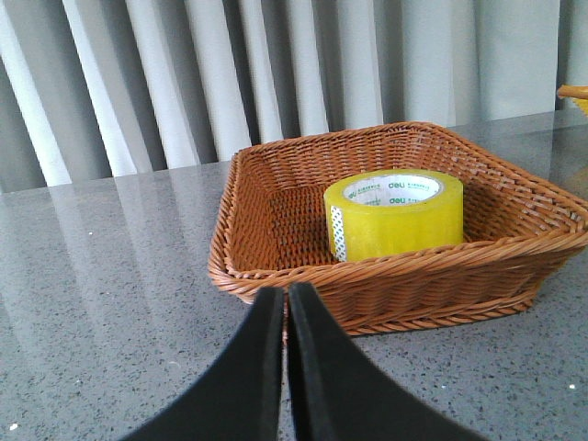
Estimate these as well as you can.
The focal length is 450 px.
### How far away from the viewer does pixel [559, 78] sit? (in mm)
746 millimetres.

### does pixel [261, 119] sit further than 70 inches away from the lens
No.

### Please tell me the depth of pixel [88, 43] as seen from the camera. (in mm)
682 millimetres.

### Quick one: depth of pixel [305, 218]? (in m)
0.467 metres.

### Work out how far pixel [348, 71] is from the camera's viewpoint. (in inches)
29.1 inches.

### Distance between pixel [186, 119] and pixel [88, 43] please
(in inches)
7.0 inches.

